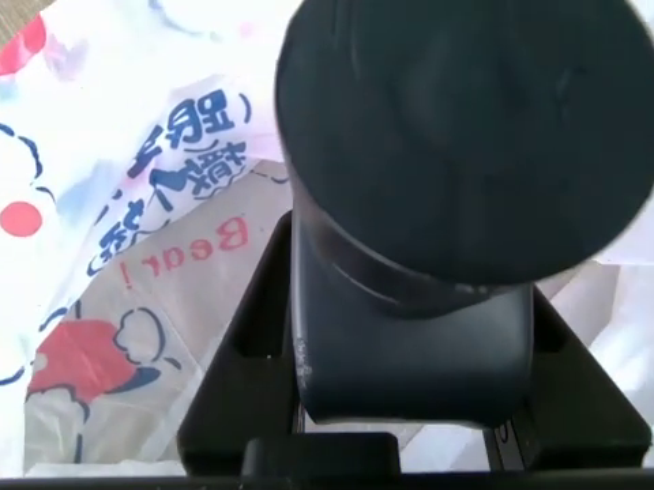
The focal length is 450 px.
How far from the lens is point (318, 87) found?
4.8 centimetres

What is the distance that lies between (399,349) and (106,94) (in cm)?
14.4

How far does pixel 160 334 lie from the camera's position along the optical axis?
208 millimetres

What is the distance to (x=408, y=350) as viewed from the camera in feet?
0.230

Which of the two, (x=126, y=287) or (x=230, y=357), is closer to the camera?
(x=230, y=357)

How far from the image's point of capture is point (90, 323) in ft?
0.682

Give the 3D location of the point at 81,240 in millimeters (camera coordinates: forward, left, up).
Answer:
(174, 95, 2)

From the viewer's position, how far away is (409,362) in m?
0.070

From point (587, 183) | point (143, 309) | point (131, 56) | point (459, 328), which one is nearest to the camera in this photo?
point (587, 183)

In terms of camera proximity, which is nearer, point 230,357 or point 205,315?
point 230,357

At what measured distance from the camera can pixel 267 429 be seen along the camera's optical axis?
70mm

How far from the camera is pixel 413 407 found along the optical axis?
0.073 meters

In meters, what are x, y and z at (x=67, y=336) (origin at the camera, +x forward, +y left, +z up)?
(0.206, 0.119, -0.042)

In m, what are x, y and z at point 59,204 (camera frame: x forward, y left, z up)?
(0.151, 0.090, 0.014)

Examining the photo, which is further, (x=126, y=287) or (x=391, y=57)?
(x=126, y=287)

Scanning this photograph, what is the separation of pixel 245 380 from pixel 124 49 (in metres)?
0.131

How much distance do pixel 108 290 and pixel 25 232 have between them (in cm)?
7.6

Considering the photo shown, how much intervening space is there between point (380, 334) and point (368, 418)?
0.053 feet

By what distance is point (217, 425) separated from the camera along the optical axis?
0.071 metres

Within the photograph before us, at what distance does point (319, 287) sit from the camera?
71 millimetres

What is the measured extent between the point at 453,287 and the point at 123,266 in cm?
20.1

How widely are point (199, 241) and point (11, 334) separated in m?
0.090

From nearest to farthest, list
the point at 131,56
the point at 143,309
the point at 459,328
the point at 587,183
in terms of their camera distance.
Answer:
the point at 587,183
the point at 459,328
the point at 131,56
the point at 143,309
